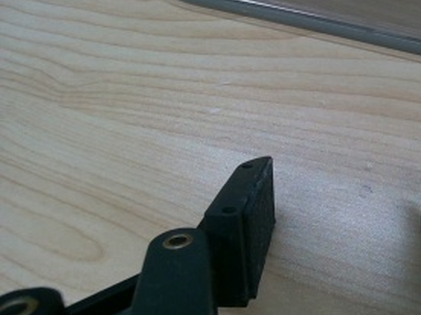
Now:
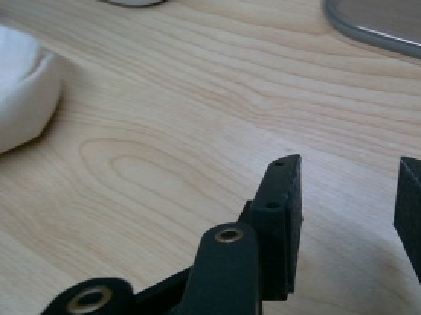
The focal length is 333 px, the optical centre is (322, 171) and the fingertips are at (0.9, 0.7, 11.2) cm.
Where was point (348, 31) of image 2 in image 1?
out of view
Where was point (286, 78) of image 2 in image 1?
[103, 49]
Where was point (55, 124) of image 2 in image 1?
out of view
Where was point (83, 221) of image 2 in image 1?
out of view
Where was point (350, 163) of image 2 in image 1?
[165, 135]
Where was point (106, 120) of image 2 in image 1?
out of view
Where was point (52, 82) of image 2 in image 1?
out of view
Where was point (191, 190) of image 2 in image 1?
out of view
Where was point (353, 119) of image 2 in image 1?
[174, 87]
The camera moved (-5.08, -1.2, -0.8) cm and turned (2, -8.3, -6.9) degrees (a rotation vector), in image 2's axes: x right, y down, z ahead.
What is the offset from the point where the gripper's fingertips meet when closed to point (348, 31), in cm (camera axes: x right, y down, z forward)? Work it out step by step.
Same point in image 1: out of view, so can't triangulate
Depth by eye ≈ 18.6 cm
Right of the camera = (x - centre x) · depth / focal length = (348 - 322) · 18.6 / 333 = 1.5 cm
Down from the camera = (y - centre y) · depth / focal length = (31 - 171) · 18.6 / 333 = -7.8 cm
Offset = (right, down, depth) - fingertips = (1.5, -7.8, 18.6) - (0.9, 0.7, 11.2) = (0.6, -8.5, 7.4) cm
Between the fingers? no
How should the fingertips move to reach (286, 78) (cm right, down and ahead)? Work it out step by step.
Same point in image 1: (103, 49)
Lens distortion: small
Corrected for the turn = (103, 49) rotated by (-2, 8.3, 6.9) degrees = (182, 50)
Disparity in x = 182 - 286 = -104 px
Pixels from centre = 182 - 322 = -140 px
Depth = (focal length · move right - pixels from centre · move ahead) / disparity = (333 · (-5.08) - (-140) · (-0.8)) / (-104) = (-1691.64 - 112) / (-104) = -1803.64 / (-104) = 17.3 cm
Right of the camera = (x - centre x) · depth / focal length = (286 - 322) · 17.3 / 333 = -1.9 cm
Down from the camera = (y - centre y) · depth / focal length = (78 - 171) · 17.3 / 333 = -4.8 cm
Offset = (right, down, depth) - fingertips = (-1.9, -4.8, 17.3) - (0.9, 0.7, 11.2) = (-2.8, -5.5, 6.1) cm
Between the fingers? no
